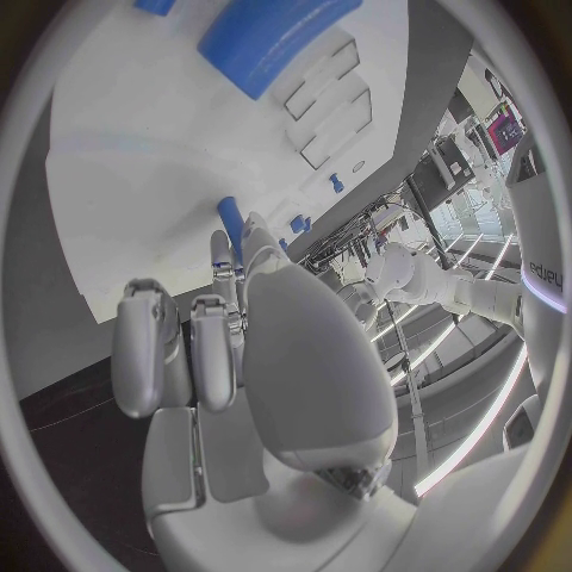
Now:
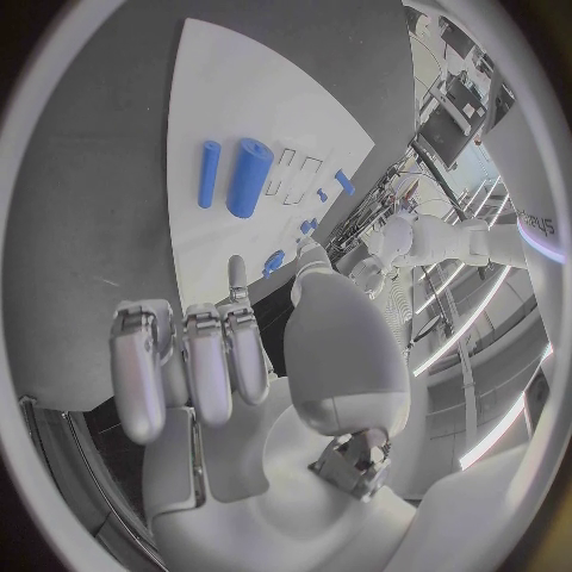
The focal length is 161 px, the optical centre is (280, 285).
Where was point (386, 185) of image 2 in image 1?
[373, 213]
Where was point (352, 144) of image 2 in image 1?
[382, 139]
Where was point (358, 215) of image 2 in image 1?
[339, 236]
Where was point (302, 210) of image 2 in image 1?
[302, 196]
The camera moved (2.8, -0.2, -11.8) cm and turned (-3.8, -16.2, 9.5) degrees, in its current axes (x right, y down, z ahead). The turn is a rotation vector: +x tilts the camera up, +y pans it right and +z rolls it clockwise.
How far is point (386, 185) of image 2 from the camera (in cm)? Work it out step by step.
Match in image 1: (373, 213)
Lens distortion: too large to triangulate
Estimated depth ≈ 56.4 cm
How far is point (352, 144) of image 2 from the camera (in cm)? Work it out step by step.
Match in image 1: (382, 139)
Lens distortion: too large to triangulate
Estimated depth ≈ 23.0 cm
